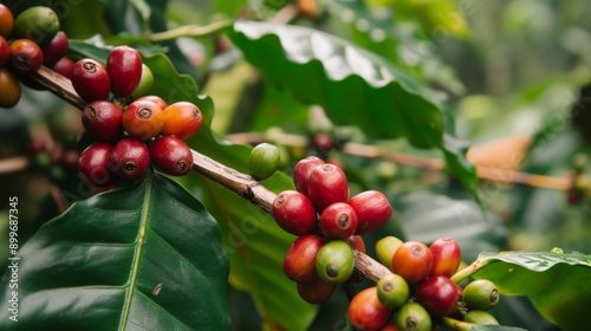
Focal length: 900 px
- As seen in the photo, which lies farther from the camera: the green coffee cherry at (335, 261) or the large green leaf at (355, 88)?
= large green leaf
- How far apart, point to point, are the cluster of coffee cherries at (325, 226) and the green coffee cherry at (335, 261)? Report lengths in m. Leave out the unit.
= 0.012
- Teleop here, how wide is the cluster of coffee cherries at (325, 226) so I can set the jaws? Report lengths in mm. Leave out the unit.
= 41
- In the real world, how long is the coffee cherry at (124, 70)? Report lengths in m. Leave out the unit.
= 0.016
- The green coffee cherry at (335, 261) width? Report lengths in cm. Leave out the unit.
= 1.2
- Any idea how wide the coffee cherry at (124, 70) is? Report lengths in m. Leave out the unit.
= 0.011
